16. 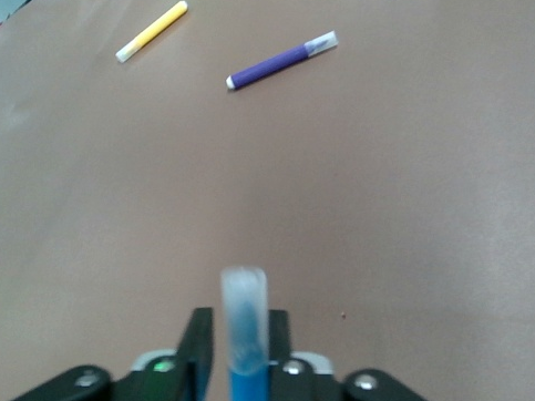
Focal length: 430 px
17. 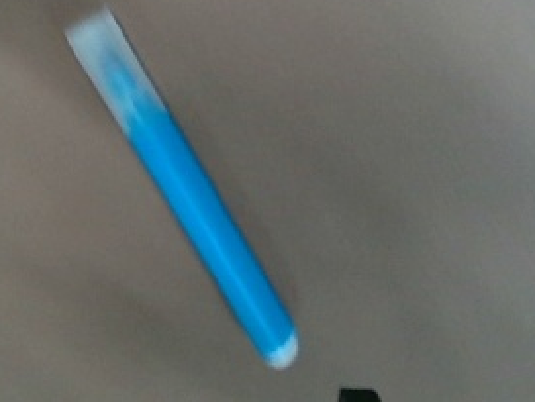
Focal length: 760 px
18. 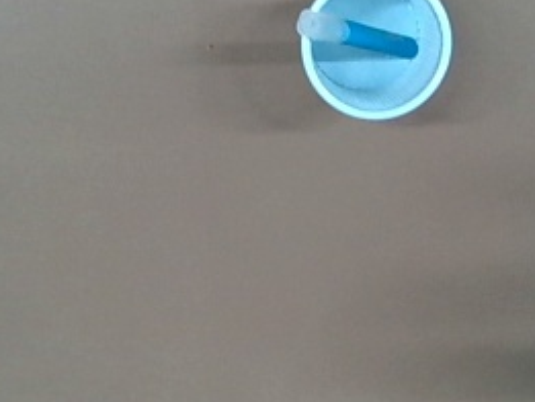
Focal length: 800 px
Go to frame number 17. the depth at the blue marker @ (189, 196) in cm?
~24.0 cm

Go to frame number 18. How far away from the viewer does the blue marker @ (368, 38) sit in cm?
~51.1 cm

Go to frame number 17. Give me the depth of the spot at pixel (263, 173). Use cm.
~24.6 cm

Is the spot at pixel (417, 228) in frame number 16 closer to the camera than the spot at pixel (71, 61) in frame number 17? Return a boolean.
false

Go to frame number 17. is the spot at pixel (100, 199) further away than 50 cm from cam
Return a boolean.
false

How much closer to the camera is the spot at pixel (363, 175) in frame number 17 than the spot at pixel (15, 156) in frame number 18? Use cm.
34.8 cm

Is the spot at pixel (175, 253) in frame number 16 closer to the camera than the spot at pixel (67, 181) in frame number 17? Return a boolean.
false

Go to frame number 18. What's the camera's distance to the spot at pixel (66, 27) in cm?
~56.9 cm

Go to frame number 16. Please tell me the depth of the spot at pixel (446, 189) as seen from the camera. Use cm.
~32.8 cm

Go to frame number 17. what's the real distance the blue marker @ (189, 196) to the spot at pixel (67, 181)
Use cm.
~4.2 cm

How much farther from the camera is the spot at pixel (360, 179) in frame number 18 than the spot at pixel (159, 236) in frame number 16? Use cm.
19.0 cm

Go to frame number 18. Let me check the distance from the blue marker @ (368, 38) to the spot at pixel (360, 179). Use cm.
~12.1 cm

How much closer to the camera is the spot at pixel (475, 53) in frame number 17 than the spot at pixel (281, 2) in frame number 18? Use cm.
33.1 cm

